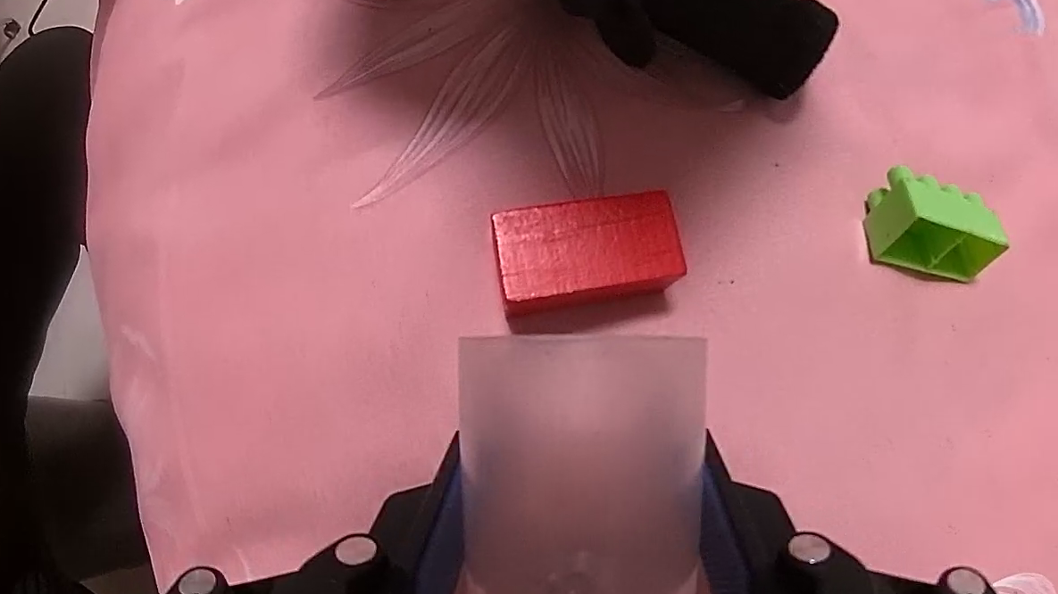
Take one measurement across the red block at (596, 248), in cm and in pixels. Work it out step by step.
Real size ≈ 3.9 cm
Edges: (497, 267), (679, 234)
Size in the image = √((679 - 497)² + (267 - 234)²) = 185 px
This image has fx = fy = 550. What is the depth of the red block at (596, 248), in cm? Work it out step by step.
Distance = focal length × real size / size in the image = 550 × 3.9 / 185 = 11.6 cm
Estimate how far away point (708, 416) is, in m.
0.127
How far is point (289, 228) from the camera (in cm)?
12.7
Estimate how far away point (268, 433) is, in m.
0.118
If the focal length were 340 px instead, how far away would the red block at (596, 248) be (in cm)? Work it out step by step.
Distance = focal length × real size / size in the image = 340 × 3.9 / 185 = 7.2 cm
